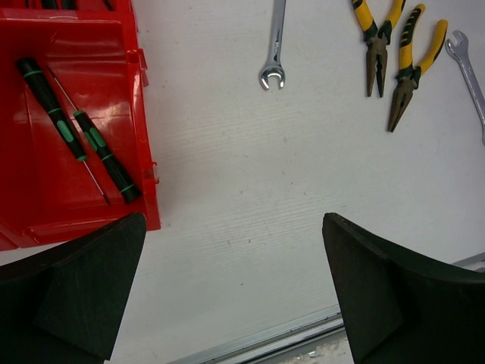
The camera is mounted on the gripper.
### I need to center on the red tray at (51, 201). Shift left or right?
left

### I need to center on the black green-ringed screwdriver at (32, 73). Shift left or right?
left

### I need to center on the wrench at (458, 51). Shift left or right?
right

### Tell me the distance between the camera and the black green-ringed screwdriver at (32, 73). Answer in mm. Number only.
255

